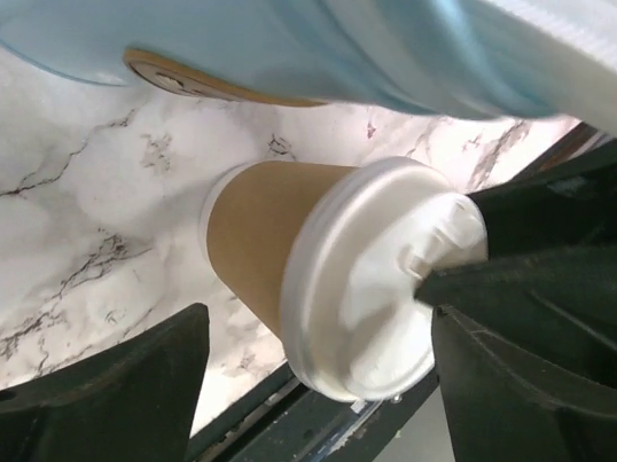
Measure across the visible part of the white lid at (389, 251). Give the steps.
Real span ≈ 8.3 cm
Endpoints: (321, 391), (430, 168)
Span in pixels = √((430 - 321)² + (391 - 168)²) = 248 px
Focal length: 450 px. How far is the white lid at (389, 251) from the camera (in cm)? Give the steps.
Distance = focal length × real span / span in pixels = 450 × 8.3 / 248 = 15.1 cm
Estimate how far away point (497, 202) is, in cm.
17.9
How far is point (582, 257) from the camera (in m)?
0.14
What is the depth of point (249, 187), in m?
0.19
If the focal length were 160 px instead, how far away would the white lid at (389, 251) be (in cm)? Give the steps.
Distance = focal length × real span / span in pixels = 160 × 8.3 / 248 = 5.4 cm
